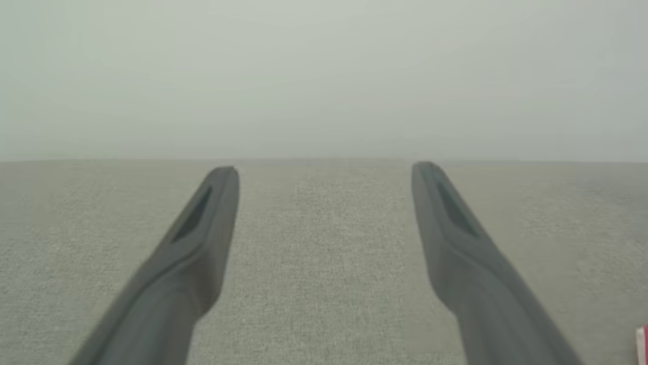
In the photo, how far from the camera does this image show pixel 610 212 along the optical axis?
40.4cm

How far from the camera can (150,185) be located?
0.437 metres

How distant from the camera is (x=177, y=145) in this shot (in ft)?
2.179

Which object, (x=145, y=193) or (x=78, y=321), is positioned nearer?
(x=78, y=321)

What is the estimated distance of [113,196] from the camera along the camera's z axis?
41.6cm

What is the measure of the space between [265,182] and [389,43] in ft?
0.966

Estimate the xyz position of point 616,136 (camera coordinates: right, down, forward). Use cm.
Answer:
(48.8, -7.6, 70.3)

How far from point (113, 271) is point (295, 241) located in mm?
131

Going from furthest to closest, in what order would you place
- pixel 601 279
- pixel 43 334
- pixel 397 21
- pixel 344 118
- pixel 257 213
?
pixel 344 118, pixel 397 21, pixel 257 213, pixel 601 279, pixel 43 334

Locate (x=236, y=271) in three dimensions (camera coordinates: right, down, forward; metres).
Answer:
(-0.063, 0.063, 0.325)

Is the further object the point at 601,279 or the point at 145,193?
the point at 145,193

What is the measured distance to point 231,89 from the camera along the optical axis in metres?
0.622

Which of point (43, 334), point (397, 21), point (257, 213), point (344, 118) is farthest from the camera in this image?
point (344, 118)

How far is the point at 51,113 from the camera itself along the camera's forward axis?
2.066 feet

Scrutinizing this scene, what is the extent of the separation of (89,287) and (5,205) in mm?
165

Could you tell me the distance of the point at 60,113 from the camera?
0.630 meters

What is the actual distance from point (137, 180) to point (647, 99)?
0.758 m

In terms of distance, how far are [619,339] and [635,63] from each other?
21.52 inches

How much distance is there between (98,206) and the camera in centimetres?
40.1

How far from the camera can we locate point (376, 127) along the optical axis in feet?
2.187

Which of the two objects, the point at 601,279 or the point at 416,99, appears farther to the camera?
the point at 416,99

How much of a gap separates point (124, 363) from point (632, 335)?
323mm

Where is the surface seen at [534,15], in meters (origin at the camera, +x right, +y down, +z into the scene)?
(0.300, -0.238, 0.593)
